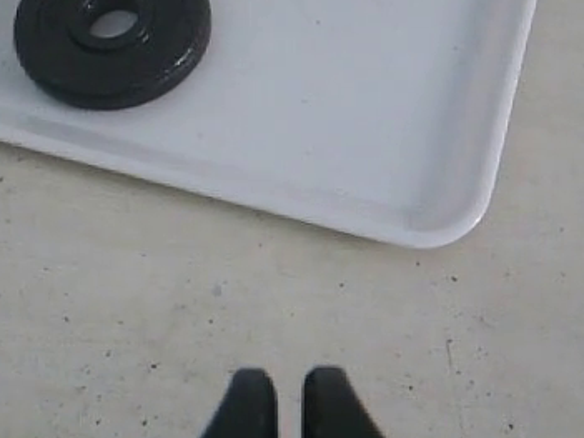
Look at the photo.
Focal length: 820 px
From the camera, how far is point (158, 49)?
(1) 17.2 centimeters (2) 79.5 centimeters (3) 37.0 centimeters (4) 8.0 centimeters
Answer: (3)
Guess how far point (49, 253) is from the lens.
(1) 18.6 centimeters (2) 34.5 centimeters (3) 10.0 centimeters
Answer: (2)
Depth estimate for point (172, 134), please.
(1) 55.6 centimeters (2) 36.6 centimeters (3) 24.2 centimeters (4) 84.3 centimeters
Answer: (2)
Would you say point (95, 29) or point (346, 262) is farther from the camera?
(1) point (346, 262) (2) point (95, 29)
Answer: (2)
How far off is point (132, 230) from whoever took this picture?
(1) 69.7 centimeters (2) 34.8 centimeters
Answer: (2)
